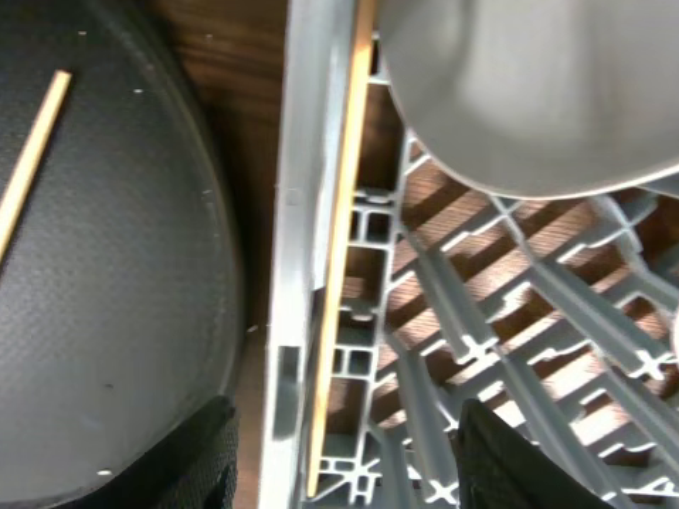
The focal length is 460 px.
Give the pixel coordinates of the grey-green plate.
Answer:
(576,84)

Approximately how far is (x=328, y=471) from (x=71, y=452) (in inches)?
5.75

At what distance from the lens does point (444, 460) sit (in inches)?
6.21

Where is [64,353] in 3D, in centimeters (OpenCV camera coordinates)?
(-14.2, 5.1, 23.7)

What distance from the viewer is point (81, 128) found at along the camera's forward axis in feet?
0.653

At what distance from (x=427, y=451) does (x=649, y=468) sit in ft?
0.579

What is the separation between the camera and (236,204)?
211 millimetres

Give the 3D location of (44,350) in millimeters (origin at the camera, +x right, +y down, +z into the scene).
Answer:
(-152, 50, 237)

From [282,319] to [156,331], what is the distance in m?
0.139

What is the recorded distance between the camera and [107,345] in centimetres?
23.6

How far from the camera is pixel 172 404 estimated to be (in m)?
0.248

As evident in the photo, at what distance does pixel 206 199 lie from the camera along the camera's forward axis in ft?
0.688

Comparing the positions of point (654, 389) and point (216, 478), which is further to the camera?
point (654, 389)

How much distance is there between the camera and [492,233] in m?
0.217

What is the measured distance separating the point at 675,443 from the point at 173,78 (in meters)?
0.253

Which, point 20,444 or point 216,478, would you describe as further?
point 20,444

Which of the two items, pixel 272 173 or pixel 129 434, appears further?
pixel 129 434

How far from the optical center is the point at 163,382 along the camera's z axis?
9.58 inches
